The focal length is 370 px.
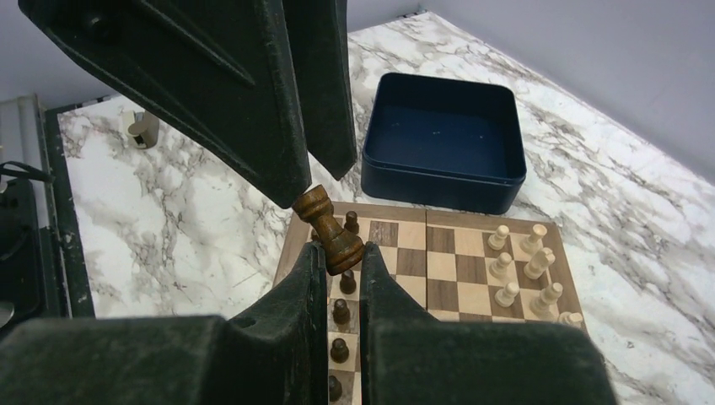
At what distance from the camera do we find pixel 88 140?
1.623 feet

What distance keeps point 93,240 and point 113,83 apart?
37.8cm

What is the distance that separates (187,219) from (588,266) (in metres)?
0.448

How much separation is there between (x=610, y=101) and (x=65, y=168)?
2.570 ft

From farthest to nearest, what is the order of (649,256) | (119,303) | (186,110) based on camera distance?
(649,256)
(119,303)
(186,110)

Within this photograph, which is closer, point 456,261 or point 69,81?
point 456,261

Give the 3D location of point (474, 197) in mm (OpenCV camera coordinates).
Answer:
(130, -9, 414)

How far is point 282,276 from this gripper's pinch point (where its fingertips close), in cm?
21.5

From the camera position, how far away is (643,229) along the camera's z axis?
1.397ft

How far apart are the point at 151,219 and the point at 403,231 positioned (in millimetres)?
286

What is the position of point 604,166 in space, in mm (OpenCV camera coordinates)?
(331, -52, 491)

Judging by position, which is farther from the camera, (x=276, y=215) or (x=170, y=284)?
(x=276, y=215)

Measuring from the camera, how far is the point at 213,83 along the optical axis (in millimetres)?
102

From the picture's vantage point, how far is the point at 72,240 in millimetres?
398

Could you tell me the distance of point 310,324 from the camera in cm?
7.0

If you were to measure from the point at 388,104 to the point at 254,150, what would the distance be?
0.466m

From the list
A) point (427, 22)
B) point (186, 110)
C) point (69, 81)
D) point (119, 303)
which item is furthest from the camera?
point (427, 22)

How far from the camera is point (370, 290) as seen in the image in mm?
93

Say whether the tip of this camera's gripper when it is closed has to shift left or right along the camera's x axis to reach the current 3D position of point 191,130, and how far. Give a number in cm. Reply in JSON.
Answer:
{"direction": "left", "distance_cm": 4.3}

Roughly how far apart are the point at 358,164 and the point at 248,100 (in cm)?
38.0

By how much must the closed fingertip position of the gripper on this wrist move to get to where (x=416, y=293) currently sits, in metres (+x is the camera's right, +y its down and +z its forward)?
(0.058, 0.063, 0.191)

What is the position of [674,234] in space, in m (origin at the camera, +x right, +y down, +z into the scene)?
(0.368, 0.034, 0.423)

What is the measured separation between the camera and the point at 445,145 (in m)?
0.505

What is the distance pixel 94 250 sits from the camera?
389mm

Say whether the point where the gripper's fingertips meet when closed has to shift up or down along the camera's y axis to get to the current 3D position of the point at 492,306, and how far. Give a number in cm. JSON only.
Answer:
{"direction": "down", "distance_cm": 7.5}

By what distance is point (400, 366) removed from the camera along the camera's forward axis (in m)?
0.031

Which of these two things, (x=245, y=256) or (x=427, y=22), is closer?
(x=245, y=256)
